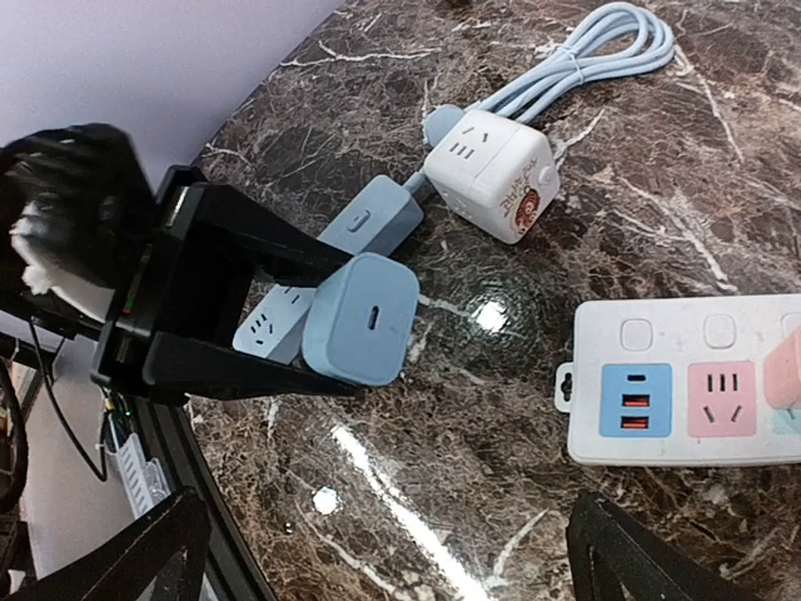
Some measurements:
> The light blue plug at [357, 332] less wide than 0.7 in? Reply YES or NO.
NO
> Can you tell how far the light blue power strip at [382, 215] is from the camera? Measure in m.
0.288 m
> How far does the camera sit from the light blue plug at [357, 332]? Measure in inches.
5.4 in
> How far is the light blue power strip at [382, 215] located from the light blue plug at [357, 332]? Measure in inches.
6.5 in
